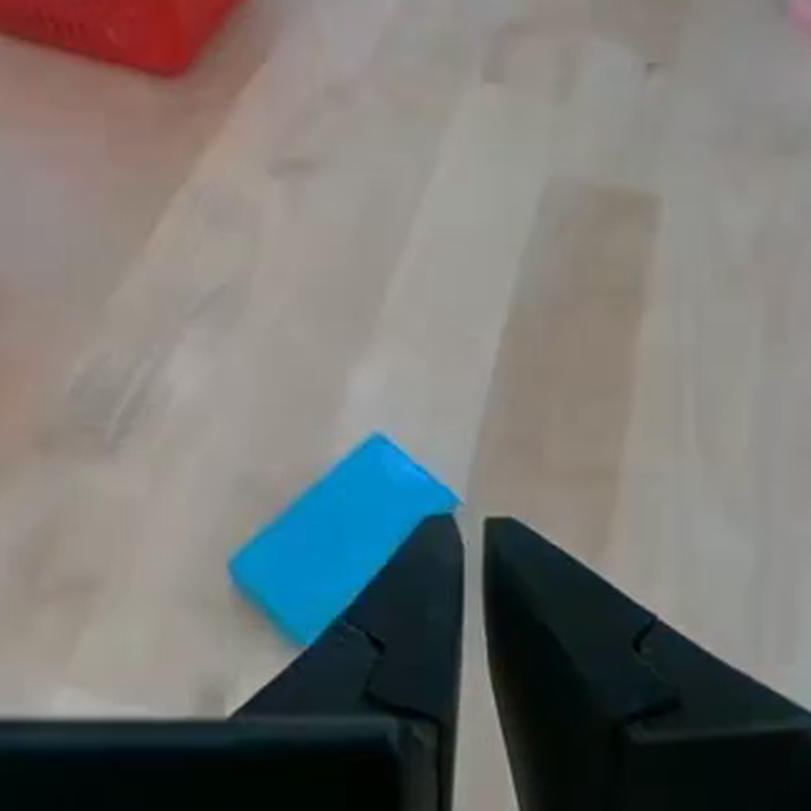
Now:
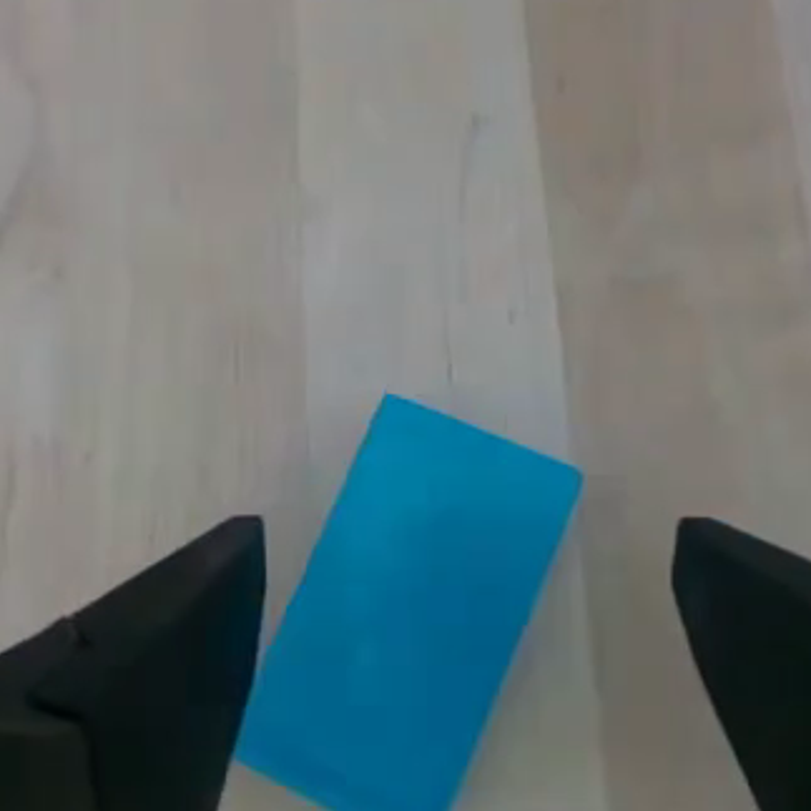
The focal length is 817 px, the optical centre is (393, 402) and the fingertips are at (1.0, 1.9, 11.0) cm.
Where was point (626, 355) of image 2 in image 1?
[508, 454]
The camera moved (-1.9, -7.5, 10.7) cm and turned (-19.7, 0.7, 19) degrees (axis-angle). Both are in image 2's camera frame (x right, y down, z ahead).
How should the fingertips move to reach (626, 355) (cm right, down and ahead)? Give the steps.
Match in image 1: (508, 454)
Lens distortion: small
Without the rotation = (508, 454) rotated by (19.7, -0.7, -19) degrees = (466, 131)
Disparity in y = 131 - 355 = -224 px
Pixels from centre = 131 - 402 = -271 px
Depth = (focal length · move down - pixels from centre · move ahead) / disparity = (817 · (-7.5) - (-271) · 10.7) / (-224) = (-6127.5 - (-2899.7)) / (-224) = -3227.8 / (-224) = 14.4 cm
Right of the camera = (x - centre x) · depth / focal length = (626 - 393) · 14.4 / 817 = 4.1 cm
Down from the camera = (y - centre y) · depth / focal length = (355 - 402) · 14.4 / 817 = -0.8 cm
Offset = (right, down, depth) - fingertips = (4.1, -0.8, 14.4) - (1.0, 1.9, 11.0) = (3.1, -2.7, 3.4) cm
Between the fingers? no
